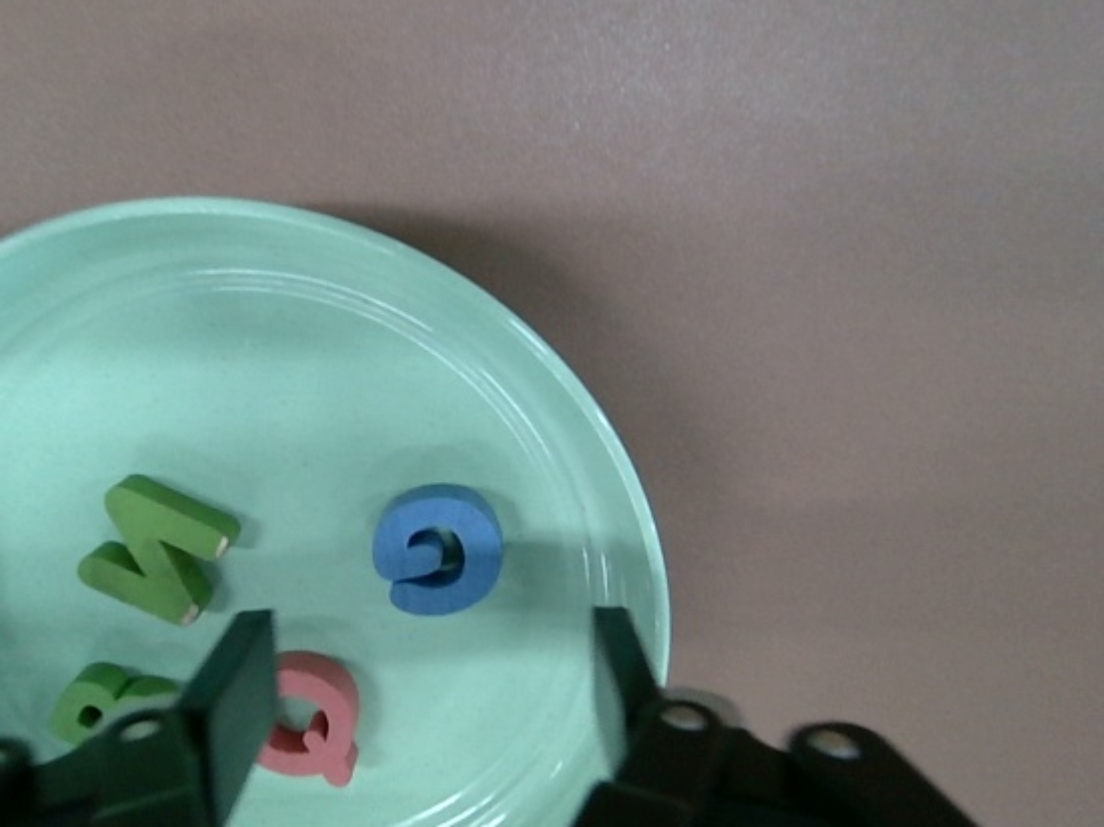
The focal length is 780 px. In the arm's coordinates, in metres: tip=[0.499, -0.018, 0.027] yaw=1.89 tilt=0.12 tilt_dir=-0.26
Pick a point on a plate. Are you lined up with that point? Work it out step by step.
Plate: at (271, 359)
Where the gripper would land: (443, 587)
Offset right in the image: about -0.040 m
Offset up in the image: about 0.055 m
Image right, in the arm's axes = (cos(yaw), sin(yaw)) = (cos(1.89), sin(1.89)) = (-0.314, 0.949)
Image up, in the arm's axes = (-sin(yaw), cos(yaw)) = (-0.949, -0.314)
Move = offset right * image right + offset up * image up = -0.040 * (-0.314, 0.949) + 0.055 * (-0.949, -0.314) = (-0.040, -0.055) m
New position = tip + move = (0.499, -0.018) + (-0.040, -0.055) = (0.459, -0.073) m
Length of the move = sqrt((-0.040)^2 + (-0.055)^2) = 0.068 m
Lined up (within 0.02 m)? 0.068 >= 0.02, so no
